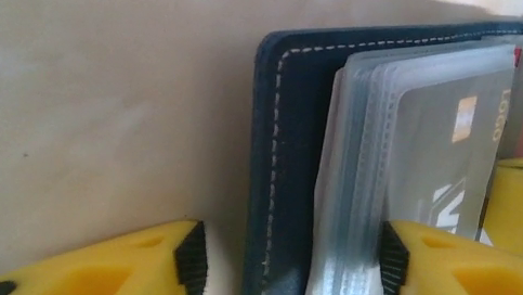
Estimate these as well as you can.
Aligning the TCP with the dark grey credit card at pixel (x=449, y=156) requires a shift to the right.
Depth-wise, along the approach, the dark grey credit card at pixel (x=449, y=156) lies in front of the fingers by 0.6 in.
